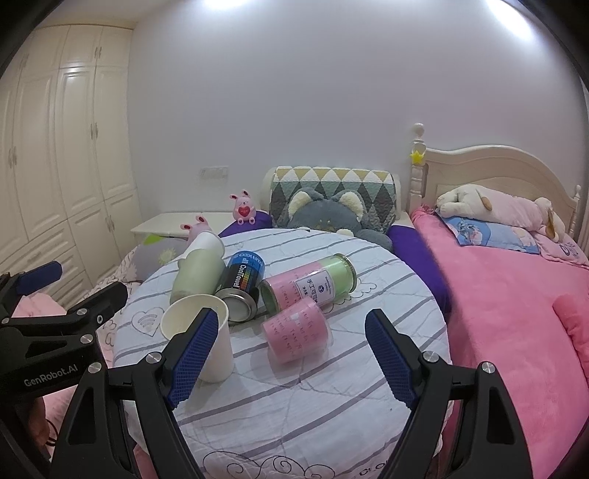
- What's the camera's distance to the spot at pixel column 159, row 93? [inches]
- Roughly 47 in
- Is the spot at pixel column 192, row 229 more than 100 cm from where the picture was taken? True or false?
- False
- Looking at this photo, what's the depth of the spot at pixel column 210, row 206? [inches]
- Roughly 61 in
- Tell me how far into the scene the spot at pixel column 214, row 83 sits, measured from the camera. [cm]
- Roughly 110 cm
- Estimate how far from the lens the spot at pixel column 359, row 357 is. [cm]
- Roughly 24 cm
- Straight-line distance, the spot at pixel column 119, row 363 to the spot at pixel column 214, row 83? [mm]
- Roughly 1542 mm
